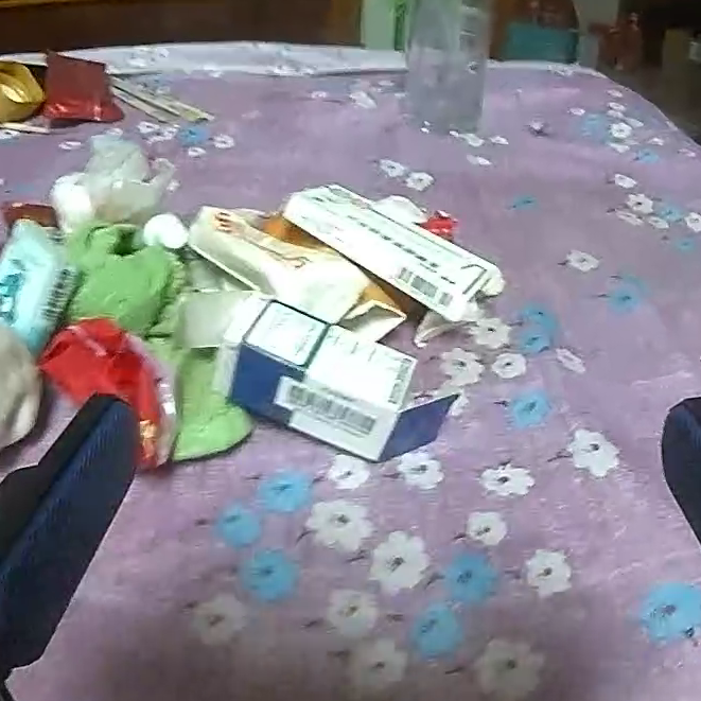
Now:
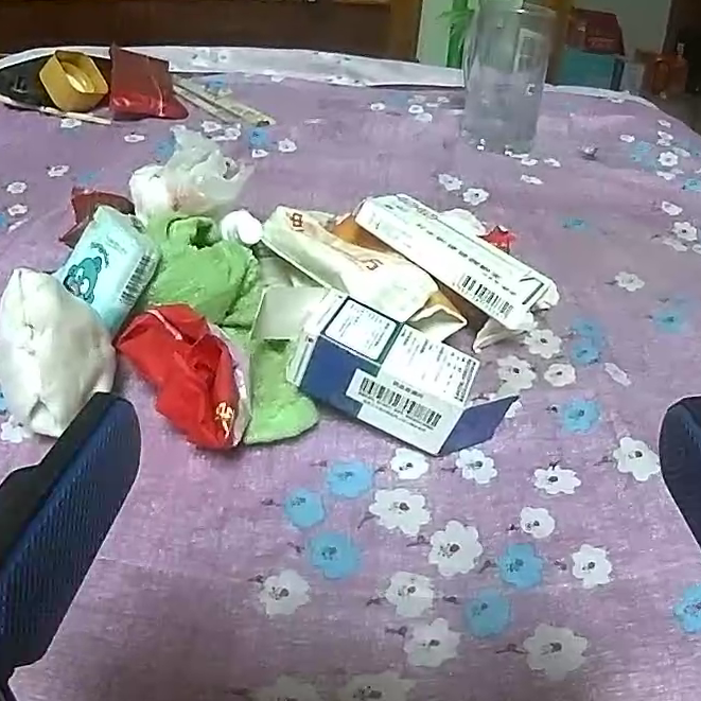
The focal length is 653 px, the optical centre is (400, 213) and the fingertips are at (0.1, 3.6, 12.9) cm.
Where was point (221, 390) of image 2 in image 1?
[144, 406]
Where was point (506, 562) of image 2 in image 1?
[455, 573]
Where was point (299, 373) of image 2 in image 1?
[227, 383]
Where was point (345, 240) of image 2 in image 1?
[275, 237]
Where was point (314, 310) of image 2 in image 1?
[237, 315]
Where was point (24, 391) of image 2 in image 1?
out of view
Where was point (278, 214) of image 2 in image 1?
[203, 215]
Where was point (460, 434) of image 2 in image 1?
[401, 437]
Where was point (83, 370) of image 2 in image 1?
[4, 395]
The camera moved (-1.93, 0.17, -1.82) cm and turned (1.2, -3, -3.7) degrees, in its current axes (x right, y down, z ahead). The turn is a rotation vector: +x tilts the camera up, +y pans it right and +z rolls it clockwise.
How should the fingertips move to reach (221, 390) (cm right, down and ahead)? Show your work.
Match in image 1: (144, 406)
Lens distortion: too large to triangulate
Depth by eye ≈ 25.2 cm
Right of the camera ≈ -7.3 cm
Down from the camera ≈ 7.2 cm
Offset = (right, down, depth) - fingertips = (-7.3, 7.2, 25.2) - (0.1, 3.6, 12.9) = (-7.4, 3.6, 12.3) cm
If I closed now, would that point be between the fingertips? no
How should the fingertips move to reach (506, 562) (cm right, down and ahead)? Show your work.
Match in image 1: (455, 573)
Lens distortion: too large to triangulate
Depth by eye ≈ 22.8 cm
Right of the camera ≈ 4.2 cm
Down from the camera ≈ 13.7 cm
Offset = (right, down, depth) - fingertips = (4.2, 13.7, 22.8) - (0.1, 3.6, 12.9) = (4.1, 10.1, 9.9) cm
If I closed now, would that point be between the fingertips? no
